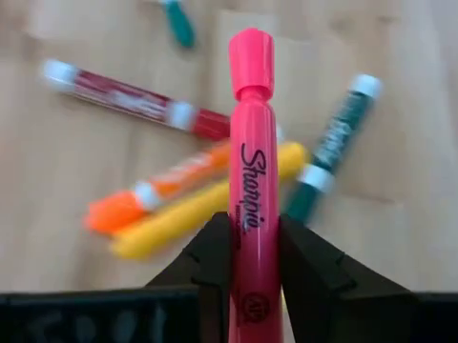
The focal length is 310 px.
Q1. how much do we translate the arm in the plane normal to the approach direction to target the yellow highlighter
Answer in cm. Round it.
A1. To point right at the yellow highlighter, I need to shift 5 cm left and 3 cm down.

Q2. Along the line the hand is pointing, how far ahead of the fingertips does the green Expo marker at pixel 315,179 lie? Answer in cm. Round it.
A2. Looking down the gripper's axis, the fingertips are behind the green Expo marker at pixel 315,179 by 7 cm.

Q3. Relative move from jaws to the pink marker at pixel 256,320? Answer in cm. Round it.
A3. In the tool frame, the pink marker at pixel 256,320 is offset from the fingertips by 0 cm left, 1 cm down and 3 cm back.

Q4. Along the approach vector, what's the offset from the TCP to the yellow highlighter? Answer in cm. Round it.
A4. Moving straight along its axis, the tool tip reaches the level of the yellow highlighter after 4 cm.

Q5. Need the left-right offset of the green Expo marker at pixel 315,179 wrt the fingertips. Answer in cm. Round it.
A5. The arm's lateral step to align the jaws with the green Expo marker at pixel 315,179 is 4 cm right.

